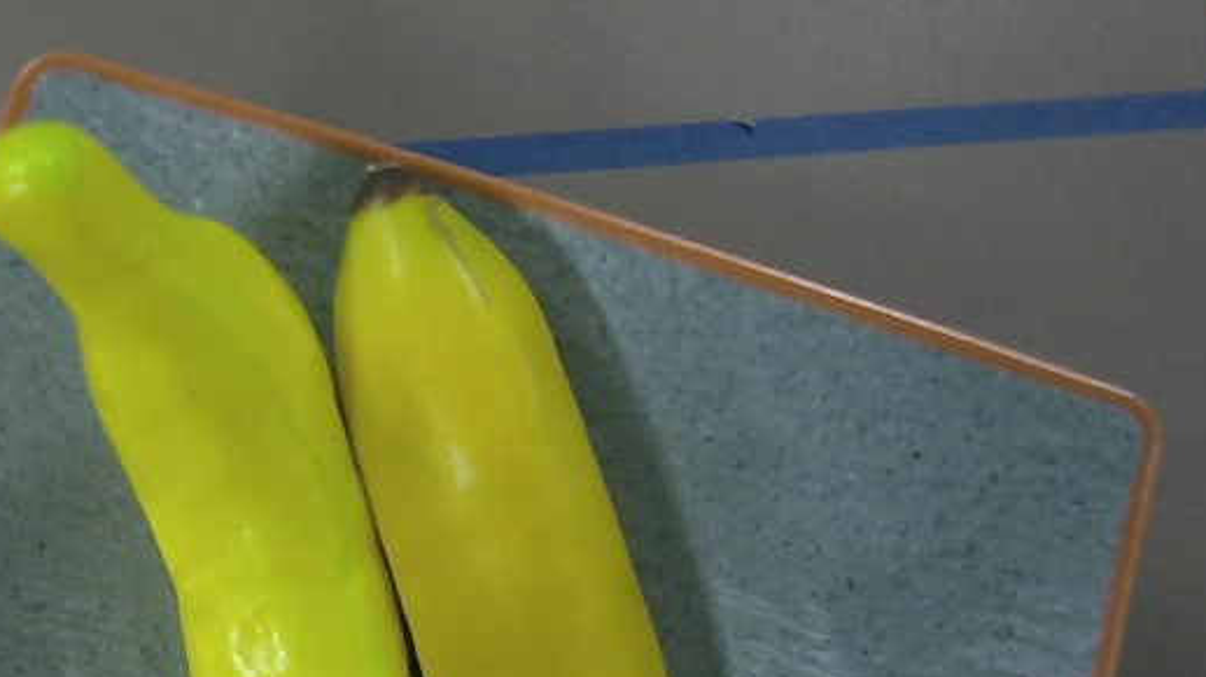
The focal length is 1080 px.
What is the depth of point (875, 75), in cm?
26.9
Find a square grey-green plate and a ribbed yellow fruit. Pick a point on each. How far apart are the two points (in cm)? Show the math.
Square grey-green plate: pixel (882, 510), depth ≈ 19.6 cm
Ribbed yellow fruit: pixel (535, 638), depth ≈ 16.3 cm
Gap in the image plane ≈ 6.5 cm
Depth gap = 19.6 − 16.3 = 3.3 cm
Total distance = √(gap in the image plane² + depth gap²) = √(6.5² + 3.3²) = 7.3 cm
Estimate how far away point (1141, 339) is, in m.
0.265
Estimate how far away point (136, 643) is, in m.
0.186
